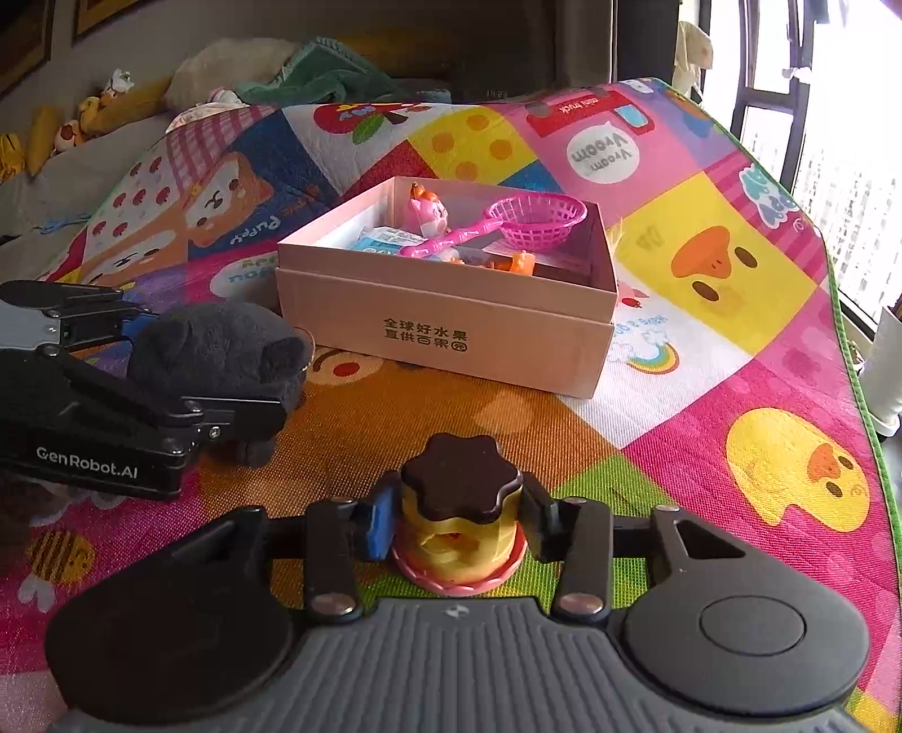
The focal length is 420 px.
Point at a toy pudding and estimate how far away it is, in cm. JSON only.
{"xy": [459, 508], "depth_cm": 10.8}
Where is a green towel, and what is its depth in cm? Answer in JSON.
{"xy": [326, 74], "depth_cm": 72.0}
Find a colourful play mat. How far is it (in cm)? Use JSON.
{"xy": [733, 339], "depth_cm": 30.9}
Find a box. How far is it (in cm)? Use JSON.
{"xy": [439, 333], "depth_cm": 23.2}
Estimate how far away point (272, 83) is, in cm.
74.4
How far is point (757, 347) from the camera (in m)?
0.300
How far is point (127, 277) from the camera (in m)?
0.354
